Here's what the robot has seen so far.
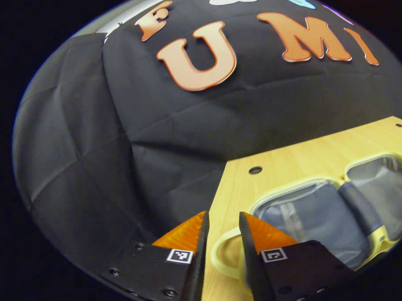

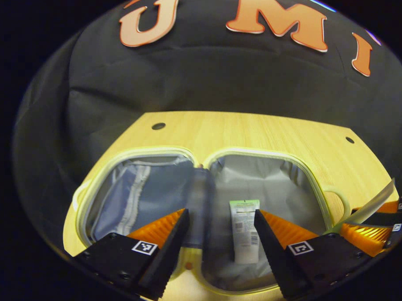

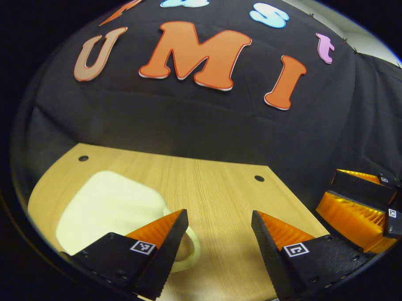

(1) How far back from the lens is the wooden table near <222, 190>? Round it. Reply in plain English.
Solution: I'd estimate 54 cm.
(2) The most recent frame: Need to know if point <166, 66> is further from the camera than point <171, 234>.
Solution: Yes.
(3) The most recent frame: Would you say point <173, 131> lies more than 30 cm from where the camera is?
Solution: Yes.
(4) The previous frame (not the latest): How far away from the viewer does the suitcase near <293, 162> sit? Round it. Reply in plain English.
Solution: Depth: 26 cm.
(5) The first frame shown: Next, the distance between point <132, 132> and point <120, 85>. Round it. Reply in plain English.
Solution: Straight line: 31 cm.
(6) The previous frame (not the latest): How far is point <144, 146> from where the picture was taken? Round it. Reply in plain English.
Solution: 46 cm, roughly.
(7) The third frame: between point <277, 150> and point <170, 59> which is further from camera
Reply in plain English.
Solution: I'd go with point <277, 150>.
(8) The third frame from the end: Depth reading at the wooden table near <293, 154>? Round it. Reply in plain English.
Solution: 49 cm.
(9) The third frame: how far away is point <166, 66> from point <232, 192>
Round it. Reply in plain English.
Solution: Somewhere around 62 cm.
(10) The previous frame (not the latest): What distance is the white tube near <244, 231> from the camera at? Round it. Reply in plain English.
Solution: Maybe 18 cm.
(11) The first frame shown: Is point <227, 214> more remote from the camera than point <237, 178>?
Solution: No.
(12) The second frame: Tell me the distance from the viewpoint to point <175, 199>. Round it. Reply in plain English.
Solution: That's 24 cm.
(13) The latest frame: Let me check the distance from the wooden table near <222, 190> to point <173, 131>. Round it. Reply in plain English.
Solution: I'd say 35 cm.
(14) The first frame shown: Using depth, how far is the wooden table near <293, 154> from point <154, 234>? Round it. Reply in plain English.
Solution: About 80 cm apart.
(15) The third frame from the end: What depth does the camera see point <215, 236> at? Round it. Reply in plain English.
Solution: It's roughly 29 cm from the lens.
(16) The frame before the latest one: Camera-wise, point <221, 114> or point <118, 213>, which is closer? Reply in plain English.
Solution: Closer: point <118, 213>
